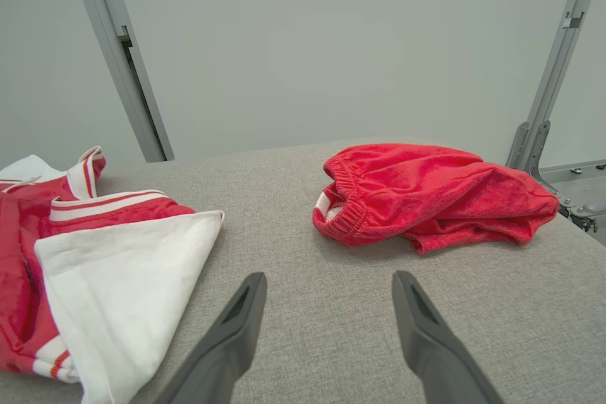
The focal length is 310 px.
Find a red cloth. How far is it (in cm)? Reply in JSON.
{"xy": [423, 193], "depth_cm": 21.2}
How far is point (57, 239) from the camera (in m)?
0.178
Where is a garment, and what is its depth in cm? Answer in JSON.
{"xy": [60, 267], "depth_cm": 17.4}
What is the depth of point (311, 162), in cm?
37.8
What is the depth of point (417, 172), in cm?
25.0
